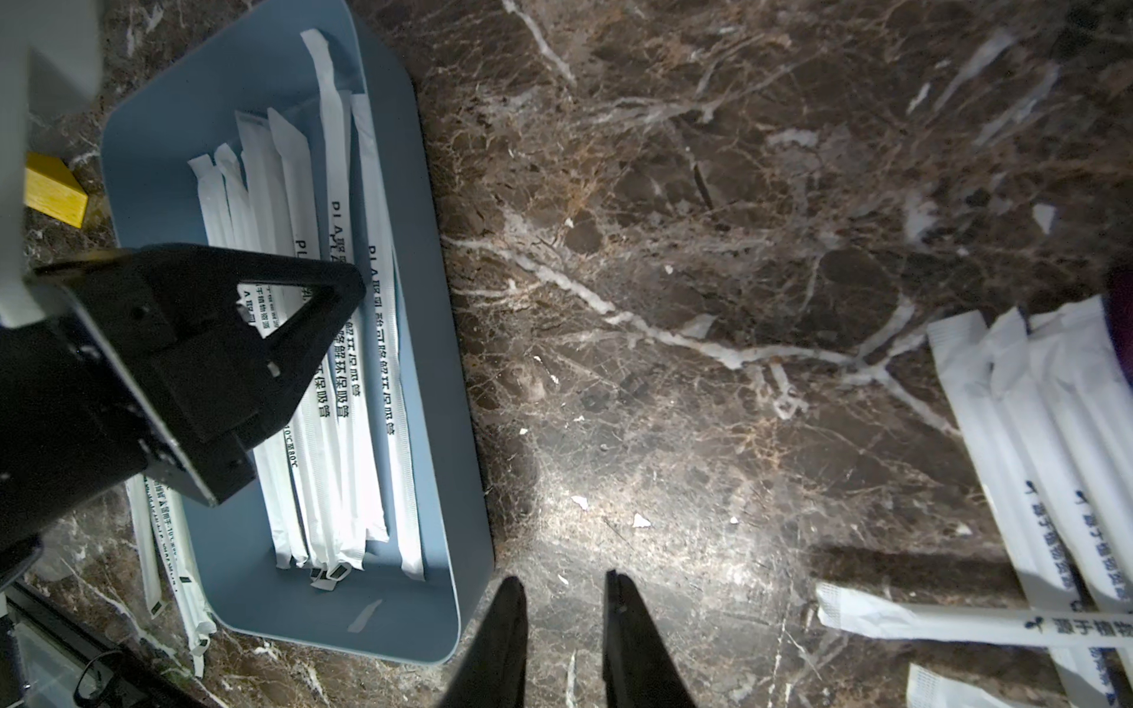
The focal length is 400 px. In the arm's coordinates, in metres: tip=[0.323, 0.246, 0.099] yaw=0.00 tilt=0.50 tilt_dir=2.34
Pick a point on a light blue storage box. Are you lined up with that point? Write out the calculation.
Light blue storage box: at (249, 69)
Going straight down, the gripper lands at: (634, 465)
Error right in the picture ≈ -0.179 m
Error up in the picture ≈ 0.168 m
Picture right, in the arm's axes = (cos(yaw), sin(yaw)) = (cos(0.00), sin(0.00)) = (1.000, 0.000)
Picture up, in the arm's axes = (-sin(yaw), cos(yaw)) = (0.000, 1.000)
Move = error right × picture right + error up × picture up = -0.179 × (1.000, 0.000) + 0.168 × (0.000, 1.000) = (-0.179, 0.168) m
New position = tip + move = (0.323, 0.246) + (-0.179, 0.168) = (0.144, 0.414) m
Distance to move = √((-0.179)² + 0.168²) = 0.245 m
Lined up (within 0.02 m)? 0.245 ≥ 0.02, so no
